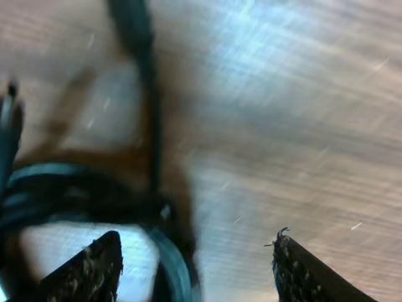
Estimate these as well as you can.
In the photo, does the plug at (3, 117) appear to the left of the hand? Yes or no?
Yes.
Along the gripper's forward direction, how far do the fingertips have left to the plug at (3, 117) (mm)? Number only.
26
